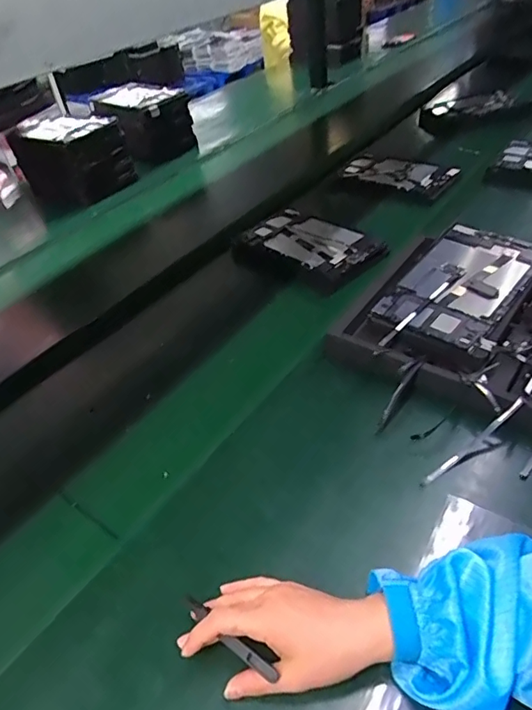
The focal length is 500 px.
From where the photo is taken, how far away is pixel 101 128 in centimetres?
112.1

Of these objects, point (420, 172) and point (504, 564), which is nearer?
point (504, 564)

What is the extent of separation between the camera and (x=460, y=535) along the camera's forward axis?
468 millimetres

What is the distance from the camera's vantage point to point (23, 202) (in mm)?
1372

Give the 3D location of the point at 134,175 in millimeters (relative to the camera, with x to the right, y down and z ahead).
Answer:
(-326, -445, 1241)

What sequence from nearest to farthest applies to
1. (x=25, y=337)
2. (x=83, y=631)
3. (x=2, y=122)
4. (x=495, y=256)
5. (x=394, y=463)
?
(x=83, y=631) → (x=394, y=463) → (x=495, y=256) → (x=2, y=122) → (x=25, y=337)

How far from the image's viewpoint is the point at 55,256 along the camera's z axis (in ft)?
4.498

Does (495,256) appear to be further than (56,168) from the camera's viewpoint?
No

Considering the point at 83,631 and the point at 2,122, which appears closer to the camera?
the point at 83,631

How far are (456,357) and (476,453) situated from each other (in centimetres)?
12.6

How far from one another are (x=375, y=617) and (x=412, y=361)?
0.290m

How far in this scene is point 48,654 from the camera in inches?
16.68

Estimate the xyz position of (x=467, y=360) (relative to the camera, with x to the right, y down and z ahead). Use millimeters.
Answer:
(237, 6, 589)

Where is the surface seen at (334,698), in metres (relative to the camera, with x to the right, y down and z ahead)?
(0.053, 0.267, 0.388)

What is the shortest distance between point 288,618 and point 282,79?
2574 millimetres

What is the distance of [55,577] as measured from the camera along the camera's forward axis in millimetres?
473

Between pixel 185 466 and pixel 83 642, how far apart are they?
232mm

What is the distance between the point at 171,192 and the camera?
1.358 meters

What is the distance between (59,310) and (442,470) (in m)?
1.270

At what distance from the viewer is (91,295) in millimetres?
1467

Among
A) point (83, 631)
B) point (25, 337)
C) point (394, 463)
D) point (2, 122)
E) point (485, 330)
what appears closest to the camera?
point (83, 631)

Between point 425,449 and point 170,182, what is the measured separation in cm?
108.6

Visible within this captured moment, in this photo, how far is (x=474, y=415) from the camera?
54.2 cm
